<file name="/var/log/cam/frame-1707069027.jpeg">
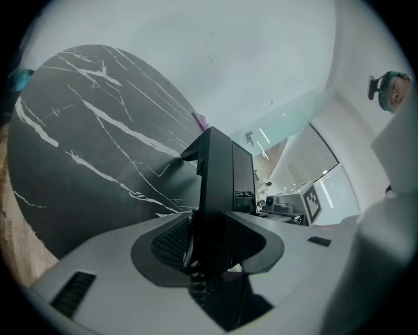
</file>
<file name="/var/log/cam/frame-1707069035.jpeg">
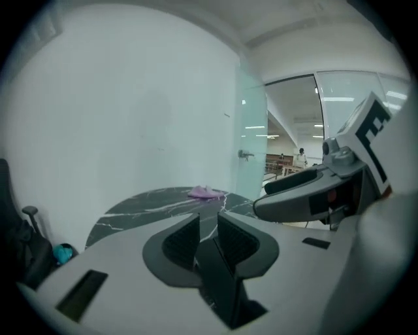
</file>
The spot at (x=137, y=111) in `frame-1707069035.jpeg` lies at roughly 52.0 cm from the camera.
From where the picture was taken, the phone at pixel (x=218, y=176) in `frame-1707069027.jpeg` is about 12.2 cm away.
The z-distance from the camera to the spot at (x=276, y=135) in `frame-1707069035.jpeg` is 370.9 cm.
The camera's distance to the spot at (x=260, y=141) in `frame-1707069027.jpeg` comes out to 135.9 cm.
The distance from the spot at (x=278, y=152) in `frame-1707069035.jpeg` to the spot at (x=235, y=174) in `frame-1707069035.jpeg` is 392.2 cm.
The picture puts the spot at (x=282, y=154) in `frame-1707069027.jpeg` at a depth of 273.3 cm.
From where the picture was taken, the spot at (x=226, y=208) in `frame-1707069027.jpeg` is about 11.7 cm away.
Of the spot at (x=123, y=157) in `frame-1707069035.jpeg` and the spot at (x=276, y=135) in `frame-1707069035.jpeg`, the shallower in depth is the spot at (x=123, y=157) in `frame-1707069035.jpeg`.
